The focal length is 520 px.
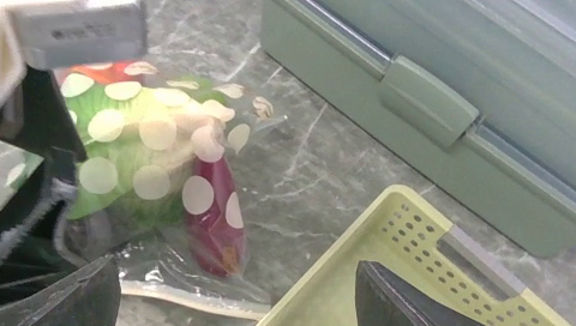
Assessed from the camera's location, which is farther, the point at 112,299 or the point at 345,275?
the point at 345,275

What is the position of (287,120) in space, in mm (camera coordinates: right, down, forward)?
(-2, -47, 590)

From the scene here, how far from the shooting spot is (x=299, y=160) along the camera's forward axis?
568 millimetres

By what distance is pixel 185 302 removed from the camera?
0.403 meters

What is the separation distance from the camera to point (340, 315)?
48.7cm

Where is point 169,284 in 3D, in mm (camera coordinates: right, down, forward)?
(-96, 99, 411)

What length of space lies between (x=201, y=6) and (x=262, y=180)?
0.806ft

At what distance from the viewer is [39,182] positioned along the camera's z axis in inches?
7.45

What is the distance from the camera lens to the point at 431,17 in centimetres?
47.2

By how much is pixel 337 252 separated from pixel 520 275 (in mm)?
232

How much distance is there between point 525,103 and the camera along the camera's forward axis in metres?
0.469

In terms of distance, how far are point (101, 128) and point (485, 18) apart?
322 millimetres

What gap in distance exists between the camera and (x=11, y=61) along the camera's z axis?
0.172 meters

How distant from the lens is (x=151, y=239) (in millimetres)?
424

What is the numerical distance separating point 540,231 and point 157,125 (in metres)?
0.389

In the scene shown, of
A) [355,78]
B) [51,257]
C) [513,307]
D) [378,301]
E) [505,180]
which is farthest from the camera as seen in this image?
[355,78]

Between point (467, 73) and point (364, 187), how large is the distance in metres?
0.157

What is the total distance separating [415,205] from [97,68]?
0.306m

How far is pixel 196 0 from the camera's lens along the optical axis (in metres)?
0.650

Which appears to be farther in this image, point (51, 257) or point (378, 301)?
point (51, 257)

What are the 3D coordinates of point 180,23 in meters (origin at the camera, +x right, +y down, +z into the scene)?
(-0.129, -0.165, 0.627)

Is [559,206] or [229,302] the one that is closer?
[229,302]

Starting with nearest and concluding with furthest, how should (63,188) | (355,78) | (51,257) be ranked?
(63,188), (51,257), (355,78)
